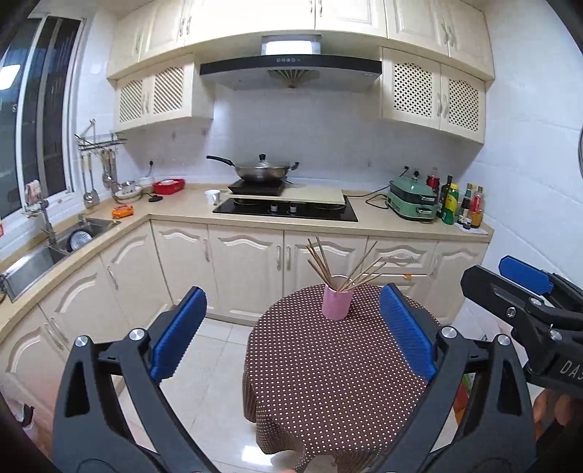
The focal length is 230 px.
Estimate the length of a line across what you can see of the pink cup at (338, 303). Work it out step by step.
Actual span ≈ 7.7 cm
Edge pixels: (322, 301), (350, 306)
Apparent span = √((350 - 322)² + (306 - 301)²) = 28 px
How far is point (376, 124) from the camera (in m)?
1.31
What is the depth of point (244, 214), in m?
1.11
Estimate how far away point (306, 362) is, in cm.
45.2
